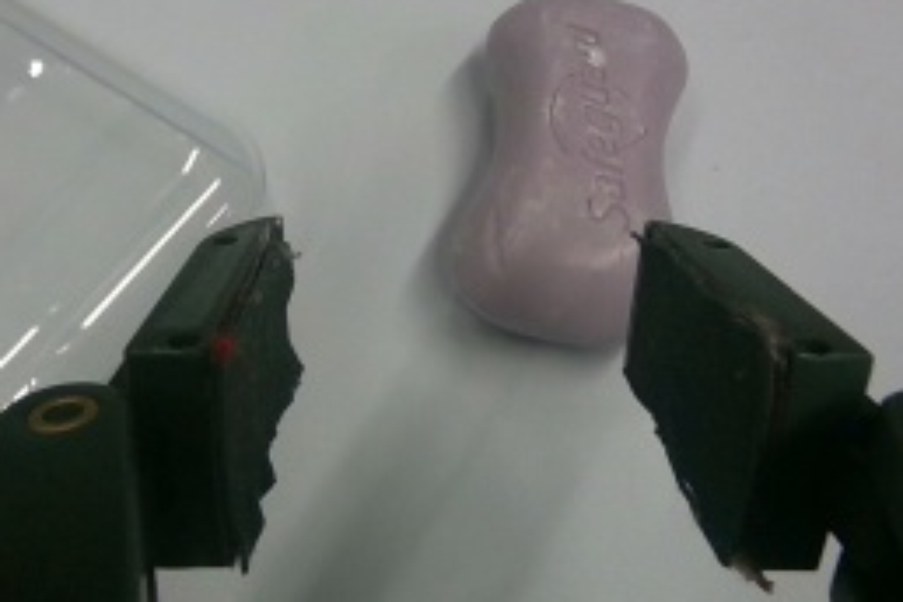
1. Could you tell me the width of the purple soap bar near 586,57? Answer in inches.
The purple soap bar near 586,57 has a width of 1.5 inches.
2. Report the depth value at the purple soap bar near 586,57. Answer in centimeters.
Relative to the camera, the purple soap bar near 586,57 sits at a depth of 17.6 centimeters.
